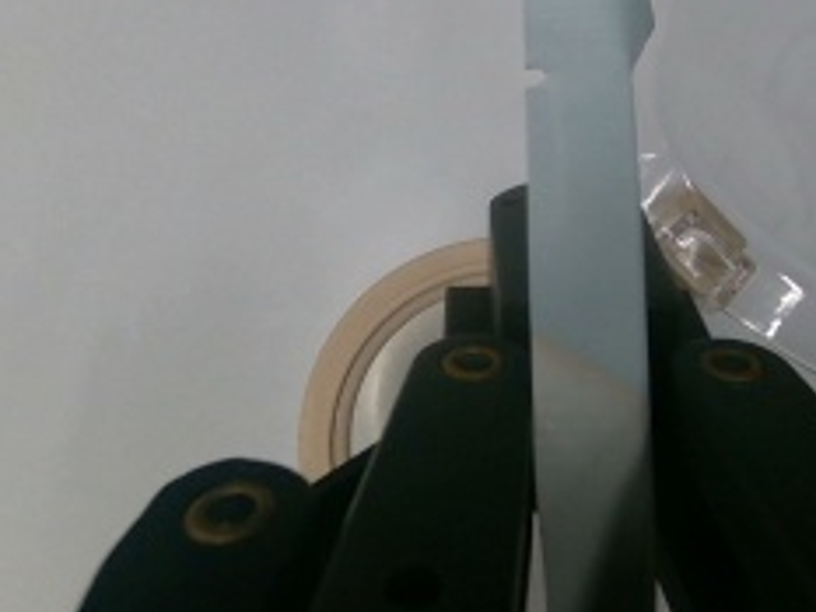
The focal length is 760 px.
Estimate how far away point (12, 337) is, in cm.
23.3
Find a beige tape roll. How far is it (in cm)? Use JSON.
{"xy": [411, 288], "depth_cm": 14.6}
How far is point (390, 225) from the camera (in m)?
0.240
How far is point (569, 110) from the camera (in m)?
0.078
